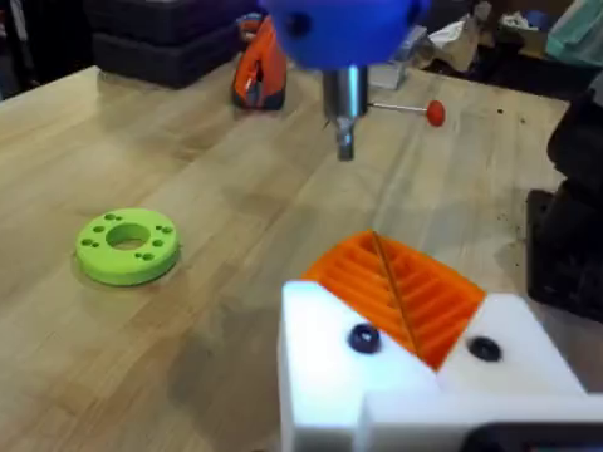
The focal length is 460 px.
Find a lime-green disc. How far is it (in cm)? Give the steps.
Position in the image: (119, 264)
Opposite edges: (76, 252), (177, 241)
Size in pixels = √((177 − 76)² + (252 − 241)²) = 102 px
Actual size ≈ 8.5 cm
Distance = focal length × actual size / size in pixels = 460 × 8.5 / 102 = 38.3 cm
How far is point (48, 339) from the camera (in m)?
0.338
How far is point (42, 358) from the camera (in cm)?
32.5
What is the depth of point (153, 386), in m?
0.315
